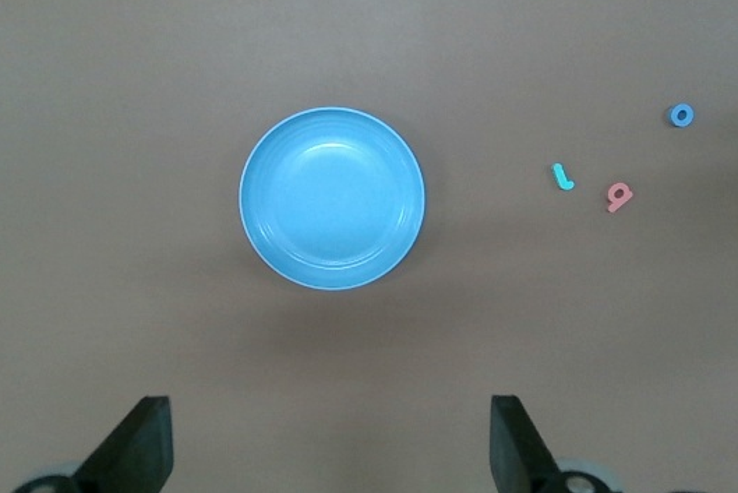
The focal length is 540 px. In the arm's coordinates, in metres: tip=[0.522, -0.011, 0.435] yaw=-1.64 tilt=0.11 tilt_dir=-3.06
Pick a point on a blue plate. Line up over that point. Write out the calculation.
Blue plate: at (332, 186)
Going straight down, the gripper lands at: (350, 183)
Error right in the image ≈ -0.020 m
Error up in the image ≈ -0.003 m
Image right, in the arm's axes = (cos(yaw), sin(yaw)) = (cos(-1.64), sin(-1.64)) = (-0.069, -0.998)
Image up, in the arm's axes = (-sin(yaw), cos(yaw)) = (0.998, -0.069)
Move = error right * image right + error up * image up = -0.020 * (-0.069, -0.998) + (-0.003) * (0.998, -0.069) = (-0.002, 0.020) m
Goal = tip + move = (0.522, -0.011) + (-0.002, 0.020) = (0.520, 0.009) m
Distance to move = sqrt((-0.002)^2 + 0.020^2) = 0.02010 m
Lined up to begin with (within 0.02 m)? 0.02010 >= 0.02, so no
